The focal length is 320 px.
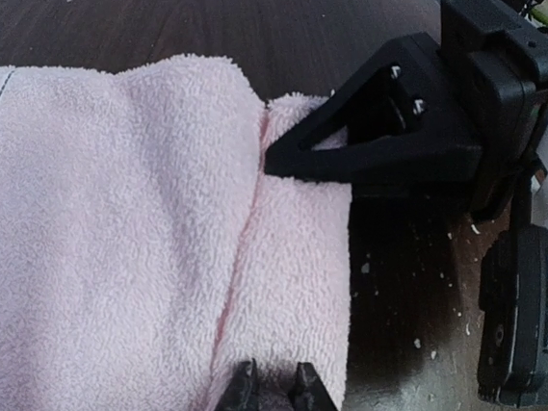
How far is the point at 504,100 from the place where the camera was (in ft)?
0.223

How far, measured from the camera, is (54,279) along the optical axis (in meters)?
0.094

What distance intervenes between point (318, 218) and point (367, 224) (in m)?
0.040

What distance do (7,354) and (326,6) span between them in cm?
30.2

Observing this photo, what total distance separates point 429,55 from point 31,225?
0.160 meters

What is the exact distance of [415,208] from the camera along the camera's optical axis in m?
0.150

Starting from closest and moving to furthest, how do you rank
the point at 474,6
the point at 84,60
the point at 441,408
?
1. the point at 474,6
2. the point at 441,408
3. the point at 84,60

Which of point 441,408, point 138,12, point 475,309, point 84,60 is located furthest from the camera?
point 138,12

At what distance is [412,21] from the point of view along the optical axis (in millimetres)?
259

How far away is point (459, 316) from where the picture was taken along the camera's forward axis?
126 millimetres

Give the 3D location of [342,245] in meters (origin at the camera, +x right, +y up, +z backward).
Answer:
(0.024, -0.014, -0.110)

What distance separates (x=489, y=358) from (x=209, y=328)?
8.4 cm

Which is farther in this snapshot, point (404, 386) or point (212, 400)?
point (404, 386)

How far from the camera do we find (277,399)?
86 mm

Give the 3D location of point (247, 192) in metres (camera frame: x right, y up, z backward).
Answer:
(-0.010, 0.004, -0.114)

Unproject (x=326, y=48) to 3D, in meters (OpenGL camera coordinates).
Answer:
(0.036, 0.107, -0.201)

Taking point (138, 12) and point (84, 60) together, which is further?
point (138, 12)

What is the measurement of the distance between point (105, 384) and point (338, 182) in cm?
10.2

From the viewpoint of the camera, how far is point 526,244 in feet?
0.226

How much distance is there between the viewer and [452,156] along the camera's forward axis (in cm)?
8.6

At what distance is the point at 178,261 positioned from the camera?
0.336 ft

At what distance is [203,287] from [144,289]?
0.80 inches

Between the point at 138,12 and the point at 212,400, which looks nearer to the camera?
the point at 212,400
